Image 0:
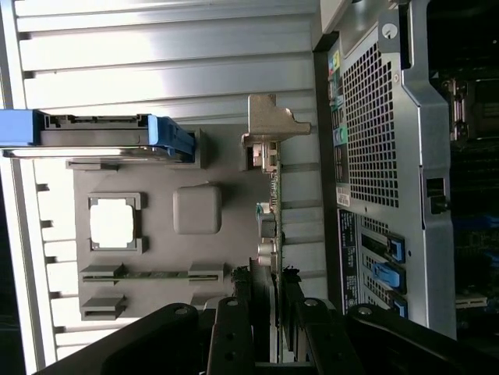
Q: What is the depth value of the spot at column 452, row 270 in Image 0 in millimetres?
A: 169 millimeters
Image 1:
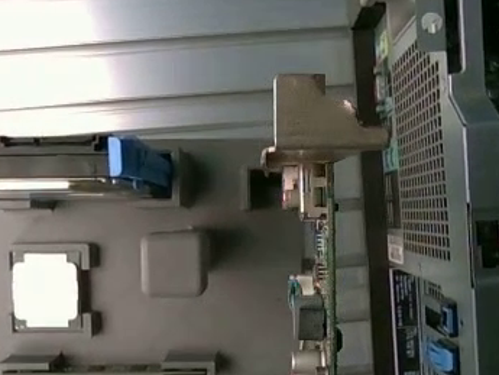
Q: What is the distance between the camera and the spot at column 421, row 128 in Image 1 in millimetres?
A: 294 millimeters
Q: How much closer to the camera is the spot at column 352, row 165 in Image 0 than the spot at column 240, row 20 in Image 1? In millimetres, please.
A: 138 millimeters
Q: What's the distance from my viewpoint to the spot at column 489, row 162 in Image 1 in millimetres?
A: 232 millimeters
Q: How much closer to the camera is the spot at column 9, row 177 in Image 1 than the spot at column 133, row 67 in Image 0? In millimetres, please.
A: 73 millimeters
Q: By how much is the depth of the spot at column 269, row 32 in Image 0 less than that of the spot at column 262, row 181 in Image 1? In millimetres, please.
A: 50 millimeters
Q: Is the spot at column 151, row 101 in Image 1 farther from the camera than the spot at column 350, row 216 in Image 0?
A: Yes
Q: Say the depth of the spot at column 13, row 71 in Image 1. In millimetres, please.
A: 413 millimeters
